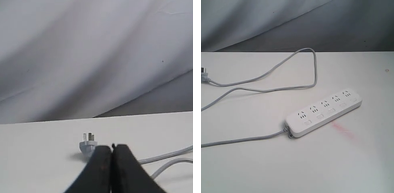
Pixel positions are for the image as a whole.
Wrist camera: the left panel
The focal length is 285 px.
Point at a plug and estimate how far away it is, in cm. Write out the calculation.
Location: (88, 145)
Edges: (82, 153), (92, 135)
Span in pixels = sqrt((92 - 82)^2 + (153 - 135)^2) = 21 px
True span: about 4.0 cm
Distance from the camera = focal length * true span / span in pixels = 285 * 4.0 / 21 = 54.3 cm
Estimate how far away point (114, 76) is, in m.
0.918
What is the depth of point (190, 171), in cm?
48.5
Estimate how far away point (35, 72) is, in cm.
88.4
